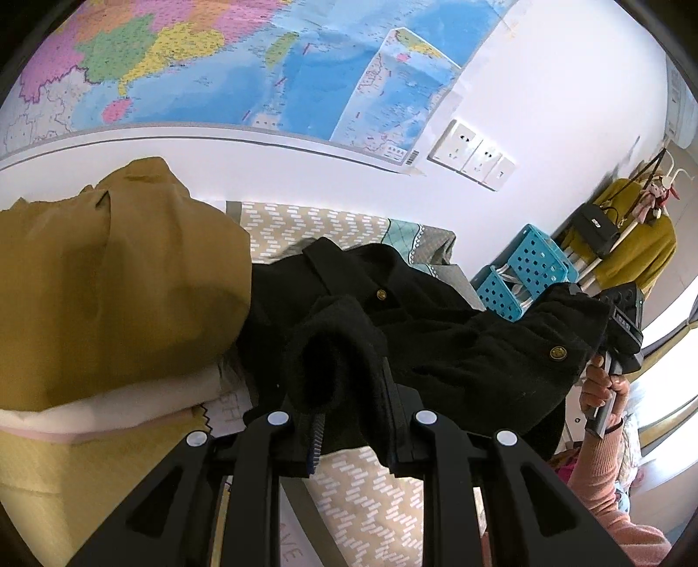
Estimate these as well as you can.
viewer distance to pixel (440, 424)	72 millimetres
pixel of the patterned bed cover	(371, 493)
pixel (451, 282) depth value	506 millimetres
